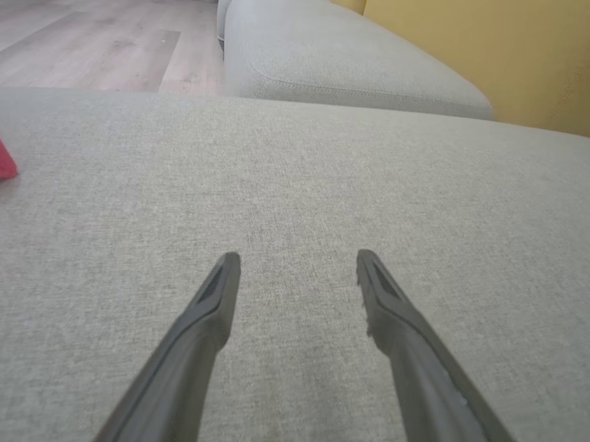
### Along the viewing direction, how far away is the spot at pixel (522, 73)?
About 651 millimetres.

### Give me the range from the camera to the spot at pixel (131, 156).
About 209 millimetres.

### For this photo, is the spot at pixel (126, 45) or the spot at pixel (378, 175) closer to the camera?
The spot at pixel (378, 175).

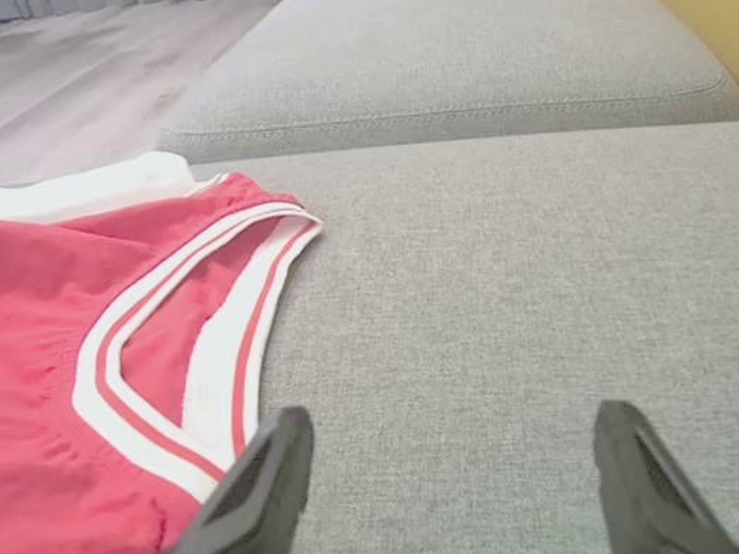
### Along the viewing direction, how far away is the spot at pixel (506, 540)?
About 169 millimetres.

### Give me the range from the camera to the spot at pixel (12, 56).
About 3153 millimetres.

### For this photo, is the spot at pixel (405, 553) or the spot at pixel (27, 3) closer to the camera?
The spot at pixel (405, 553).

